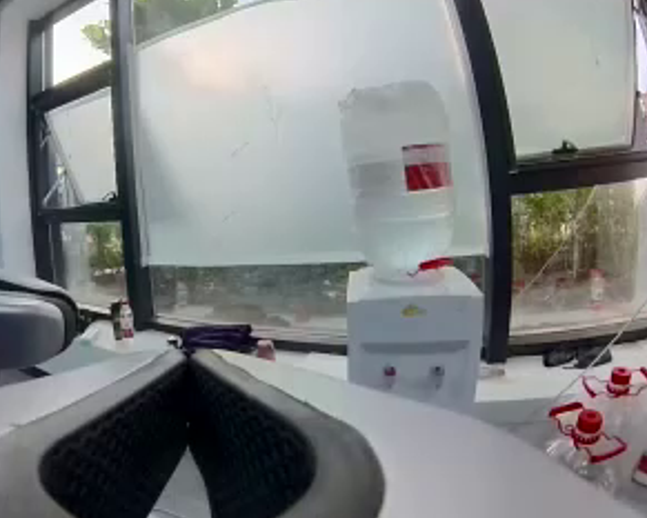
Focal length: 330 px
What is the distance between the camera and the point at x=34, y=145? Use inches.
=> 65.5 inches
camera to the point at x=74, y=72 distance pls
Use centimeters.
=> 156.3 centimeters
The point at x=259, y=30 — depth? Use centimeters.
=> 135.3 centimeters
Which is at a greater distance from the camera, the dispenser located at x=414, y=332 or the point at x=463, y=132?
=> The point at x=463, y=132
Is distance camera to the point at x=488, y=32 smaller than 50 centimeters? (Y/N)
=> N
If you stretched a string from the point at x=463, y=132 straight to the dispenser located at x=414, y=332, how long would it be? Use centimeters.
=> 89.7 centimeters
